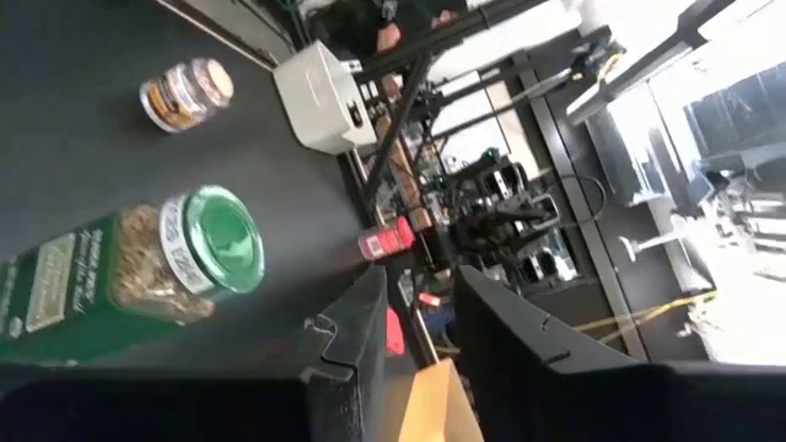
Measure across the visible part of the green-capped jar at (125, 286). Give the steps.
Actual size: about 5.3 cm
Endpoints: (102, 218), (145, 342)
Apparent size = sqrt((145 - 102)^2 + (342 - 218)^2) = 131 px
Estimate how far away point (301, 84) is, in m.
0.567
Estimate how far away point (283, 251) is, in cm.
42.2
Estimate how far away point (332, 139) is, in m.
0.608
